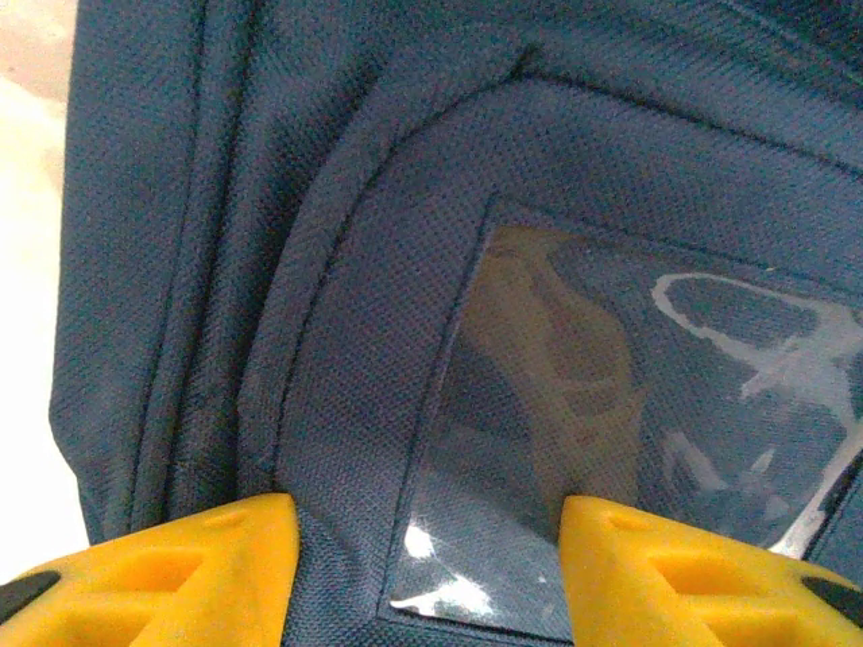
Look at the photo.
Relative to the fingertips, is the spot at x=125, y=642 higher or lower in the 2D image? Lower.
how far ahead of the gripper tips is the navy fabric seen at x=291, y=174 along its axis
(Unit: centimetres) 1.2
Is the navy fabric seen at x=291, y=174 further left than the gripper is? Yes.
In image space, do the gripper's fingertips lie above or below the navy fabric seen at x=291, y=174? Below.
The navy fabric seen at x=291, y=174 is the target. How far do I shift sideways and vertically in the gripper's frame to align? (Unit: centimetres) left by 2.0, up by 5.8
